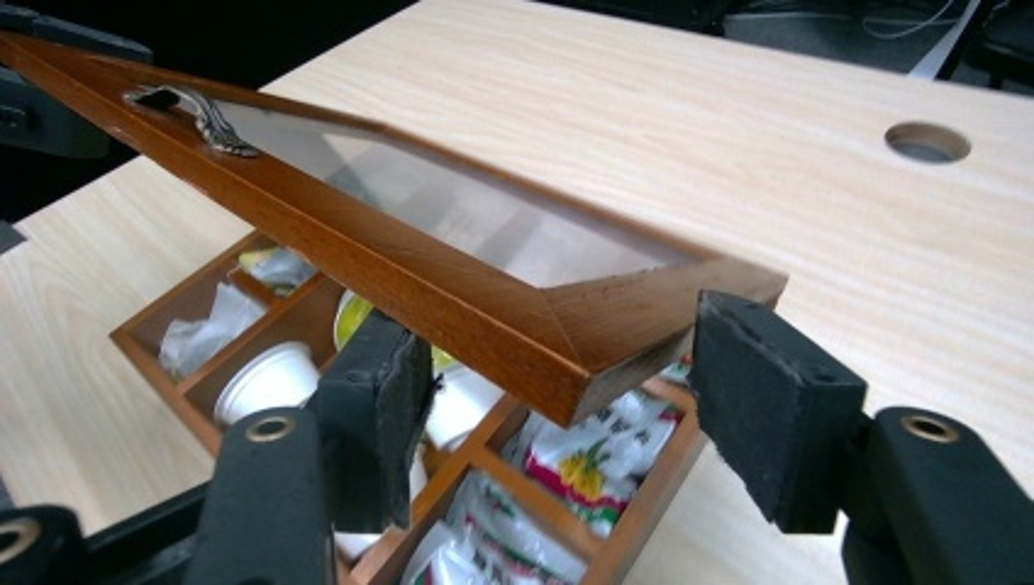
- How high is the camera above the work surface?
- The camera is at 24.0 centimetres.
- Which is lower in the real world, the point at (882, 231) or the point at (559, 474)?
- The point at (882, 231) is lower.
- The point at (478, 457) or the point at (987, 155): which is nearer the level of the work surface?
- The point at (987, 155) is lower.
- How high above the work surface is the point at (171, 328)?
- Its height is 3.7 centimetres.
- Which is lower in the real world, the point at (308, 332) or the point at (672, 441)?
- It's the point at (308, 332).
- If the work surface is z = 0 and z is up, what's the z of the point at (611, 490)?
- Its height is 4.6 centimetres.
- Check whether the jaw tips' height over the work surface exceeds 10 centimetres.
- Yes.
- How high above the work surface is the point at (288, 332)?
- It's 4.1 centimetres up.
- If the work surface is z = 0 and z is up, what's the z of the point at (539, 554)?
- It's 4.3 centimetres up.
